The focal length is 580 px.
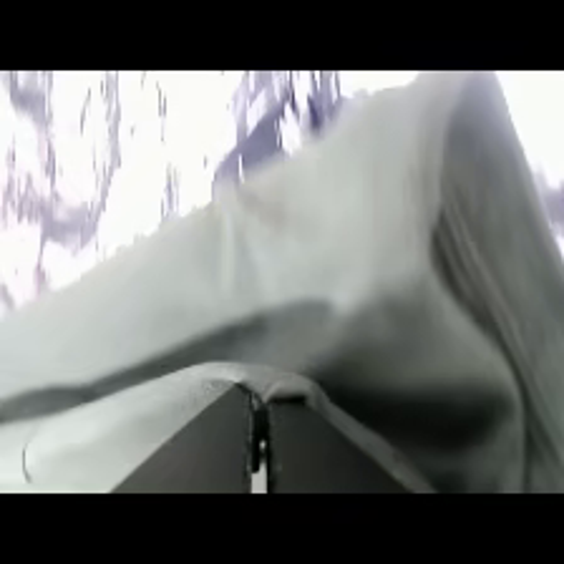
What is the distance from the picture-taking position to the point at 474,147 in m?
0.181

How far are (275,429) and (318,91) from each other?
0.444ft

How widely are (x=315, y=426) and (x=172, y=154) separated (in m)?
0.180

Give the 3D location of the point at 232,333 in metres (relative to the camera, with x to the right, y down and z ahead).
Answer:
(-0.006, 0.010, 0.271)

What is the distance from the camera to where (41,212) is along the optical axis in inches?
13.83

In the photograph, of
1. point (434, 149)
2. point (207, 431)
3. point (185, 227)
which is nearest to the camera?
point (207, 431)

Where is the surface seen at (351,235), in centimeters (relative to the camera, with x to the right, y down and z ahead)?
(4.0, -2.9, 21.6)

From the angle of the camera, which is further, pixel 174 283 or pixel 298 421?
pixel 174 283

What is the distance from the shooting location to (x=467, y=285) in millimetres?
196

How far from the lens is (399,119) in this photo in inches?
7.57

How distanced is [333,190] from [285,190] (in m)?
0.023

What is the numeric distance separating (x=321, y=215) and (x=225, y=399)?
104 mm

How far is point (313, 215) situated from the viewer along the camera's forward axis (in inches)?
8.89

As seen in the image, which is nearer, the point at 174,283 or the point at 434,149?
the point at 434,149

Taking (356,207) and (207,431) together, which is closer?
(207,431)

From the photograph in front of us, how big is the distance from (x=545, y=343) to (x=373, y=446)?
0.243 feet

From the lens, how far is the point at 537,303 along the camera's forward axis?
0.608 feet

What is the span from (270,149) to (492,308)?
0.344 feet

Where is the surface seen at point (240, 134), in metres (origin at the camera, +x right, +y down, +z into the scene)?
(-0.002, -0.074, 0.241)

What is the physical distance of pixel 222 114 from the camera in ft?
0.797

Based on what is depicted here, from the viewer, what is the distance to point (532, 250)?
181mm

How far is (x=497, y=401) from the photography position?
200 mm

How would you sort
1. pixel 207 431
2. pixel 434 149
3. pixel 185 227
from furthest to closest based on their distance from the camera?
pixel 185 227 → pixel 434 149 → pixel 207 431
